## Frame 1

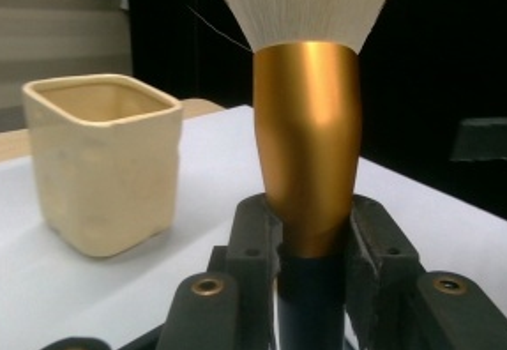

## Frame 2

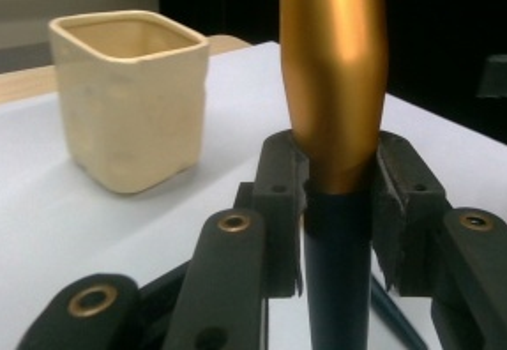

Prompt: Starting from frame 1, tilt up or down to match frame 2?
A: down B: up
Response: A

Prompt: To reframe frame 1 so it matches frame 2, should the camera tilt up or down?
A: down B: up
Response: A

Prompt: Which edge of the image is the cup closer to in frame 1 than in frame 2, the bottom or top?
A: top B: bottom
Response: B

